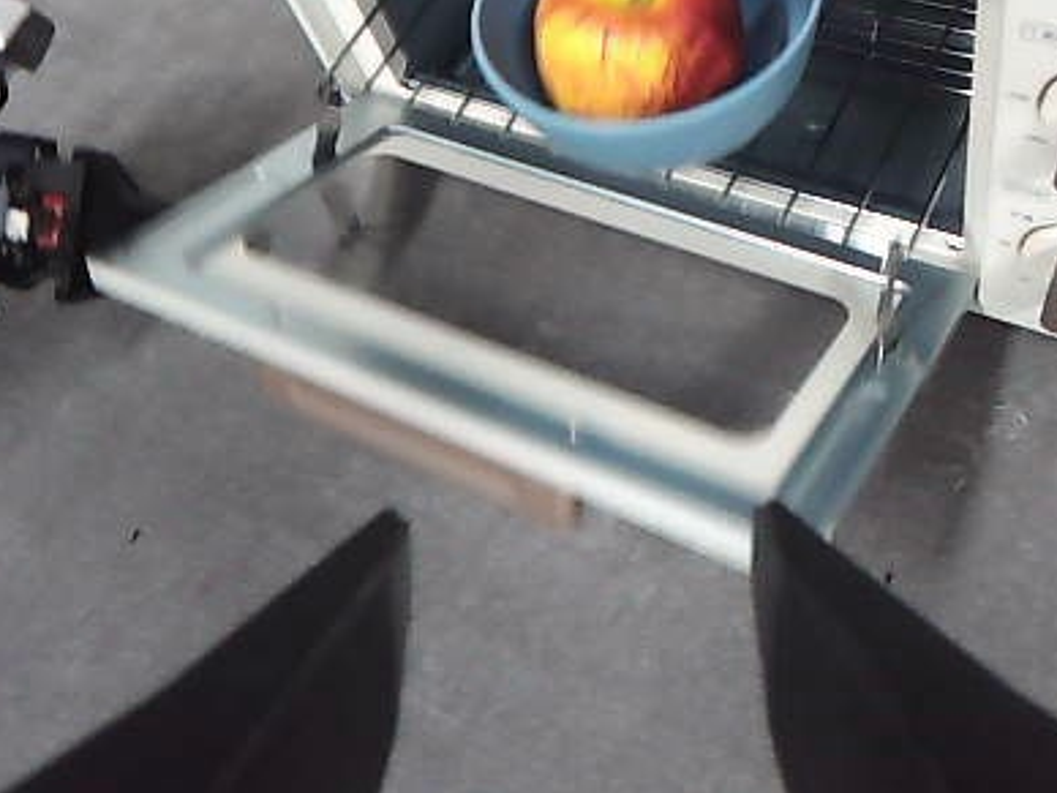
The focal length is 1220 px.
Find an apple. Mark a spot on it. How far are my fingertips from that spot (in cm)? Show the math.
Where the fingertips would meet: at (584, 547), depth ≈ 12.3 cm
Apple: at (641, 39), depth ≈ 39.4 cm
Forward = object depth − fingertip depth = 39.4 − 12.3 = 27.1 cm
Right of the fingertips ≈ 2.0 cm
Down from the fingertips ≈ -9.8 cm
Straight-line distance = √(forward² + right² + down²) = √(27.1² + 2.0² + (-9.8)²) = 28.9 cm
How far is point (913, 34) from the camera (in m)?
0.441
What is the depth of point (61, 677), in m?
0.481
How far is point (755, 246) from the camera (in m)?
0.487
